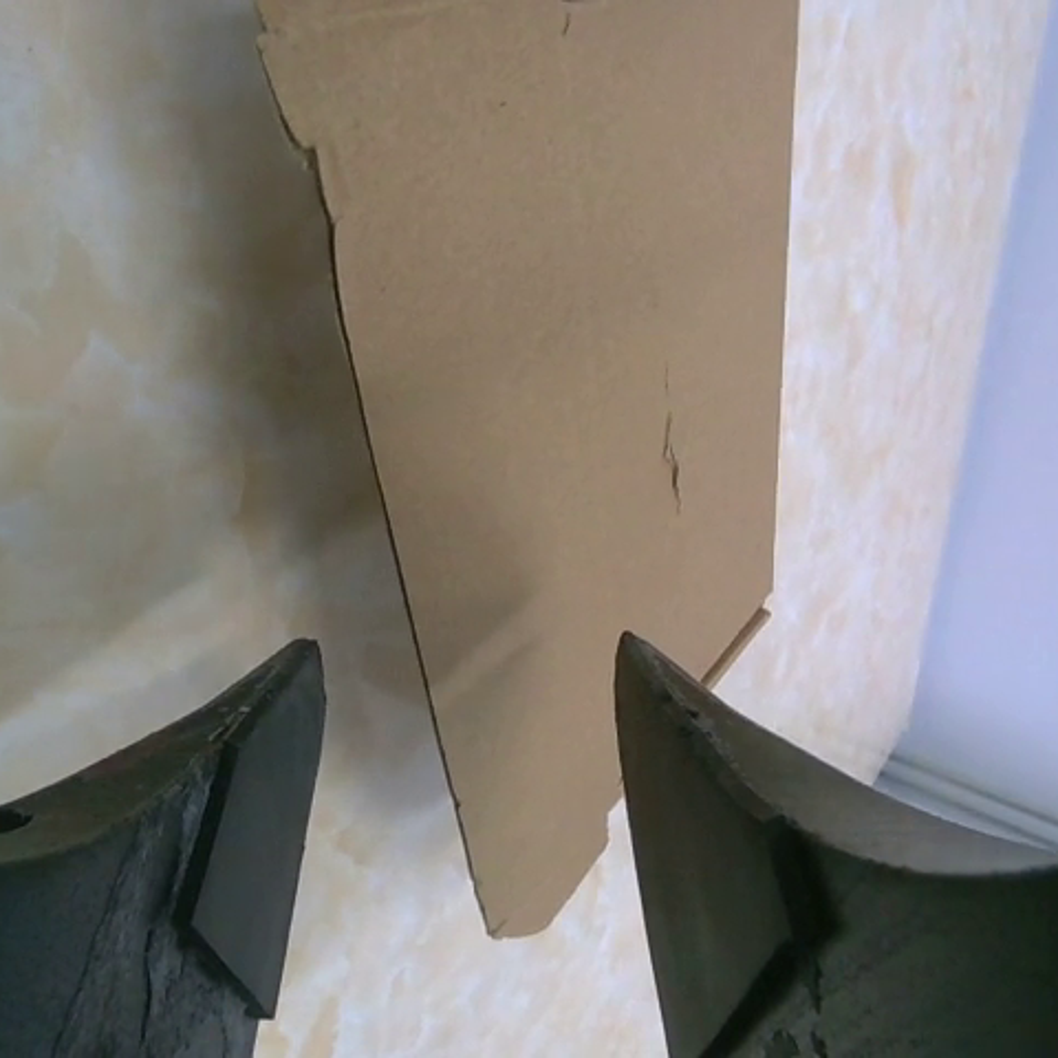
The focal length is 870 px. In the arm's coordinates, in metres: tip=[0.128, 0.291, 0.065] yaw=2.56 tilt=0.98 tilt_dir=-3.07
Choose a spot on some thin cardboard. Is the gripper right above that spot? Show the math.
Thin cardboard: pixel (558, 177)
Spot straight below the gripper: (455, 647)
Error right in the image ≈ 0.020 m
Error up in the image ≈ 0.077 m
Image right, in the arm's axes = (cos(yaw), sin(yaw)) = (cos(2.56), sin(2.56)) = (-0.836, 0.549)
Image up, in the arm's axes = (-sin(yaw), cos(yaw)) = (-0.549, -0.836)
Move = error right × image right + error up × image up = 0.020 × (-0.836, 0.549) + 0.077 × (-0.549, -0.836) = (-0.059, -0.053) m
Target = tip + move = (0.128, 0.291) + (-0.059, -0.053) = (0.069, 0.238) m
Distance to move = √((-0.059)² + (-0.053)²) = 0.079 m
Lined up (within 0.02 m)? 0.079 ≥ 0.02, so no
